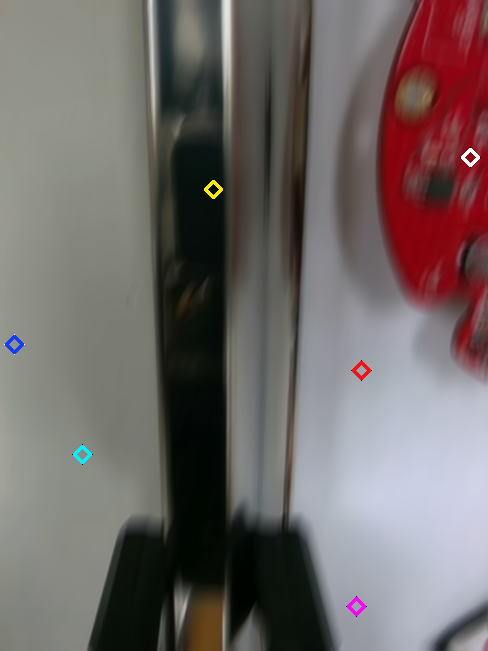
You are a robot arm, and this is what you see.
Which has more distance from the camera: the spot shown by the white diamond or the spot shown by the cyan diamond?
The spot shown by the cyan diamond

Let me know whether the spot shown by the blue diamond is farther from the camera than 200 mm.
No

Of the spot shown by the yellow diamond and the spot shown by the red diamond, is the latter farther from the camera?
Yes

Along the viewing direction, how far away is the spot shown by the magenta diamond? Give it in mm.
123 mm

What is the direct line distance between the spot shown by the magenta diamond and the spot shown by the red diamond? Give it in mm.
63 mm

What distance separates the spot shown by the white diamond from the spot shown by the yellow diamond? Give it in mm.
42 mm

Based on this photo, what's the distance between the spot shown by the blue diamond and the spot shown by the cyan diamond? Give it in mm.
31 mm

